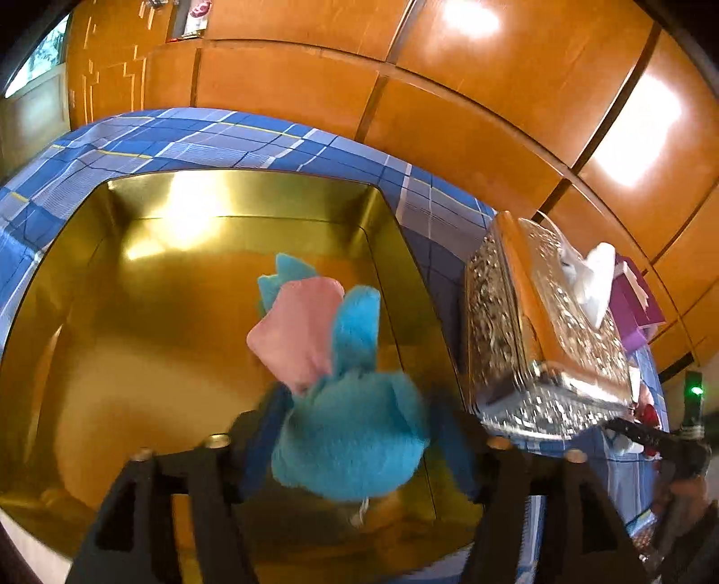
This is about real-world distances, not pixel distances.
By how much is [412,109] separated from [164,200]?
0.399m

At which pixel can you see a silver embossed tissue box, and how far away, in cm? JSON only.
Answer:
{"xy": [539, 324], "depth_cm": 12.8}

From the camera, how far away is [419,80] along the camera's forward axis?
0.319 metres

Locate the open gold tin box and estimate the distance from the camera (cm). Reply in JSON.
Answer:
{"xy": [404, 251], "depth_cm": 19.2}

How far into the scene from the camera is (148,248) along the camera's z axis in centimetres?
18.4

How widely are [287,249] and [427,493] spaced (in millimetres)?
212

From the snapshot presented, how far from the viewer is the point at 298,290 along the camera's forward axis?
0.490 ft

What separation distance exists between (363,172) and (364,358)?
0.311 metres

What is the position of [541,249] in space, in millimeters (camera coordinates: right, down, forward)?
(137, -48, 169)

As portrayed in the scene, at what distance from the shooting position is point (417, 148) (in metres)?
0.420

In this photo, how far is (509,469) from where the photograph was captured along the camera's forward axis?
6.0 cm

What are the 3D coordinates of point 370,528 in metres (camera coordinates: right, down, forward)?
(0.008, 0.126, 0.126)

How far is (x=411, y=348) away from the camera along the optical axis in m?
0.179

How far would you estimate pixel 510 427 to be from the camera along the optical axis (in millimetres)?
156

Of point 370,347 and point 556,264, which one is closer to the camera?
point 370,347

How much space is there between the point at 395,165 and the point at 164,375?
417 mm

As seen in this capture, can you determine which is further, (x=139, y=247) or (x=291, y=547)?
(x=139, y=247)

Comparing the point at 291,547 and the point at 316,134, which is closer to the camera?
the point at 291,547

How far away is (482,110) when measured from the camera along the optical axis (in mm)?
331
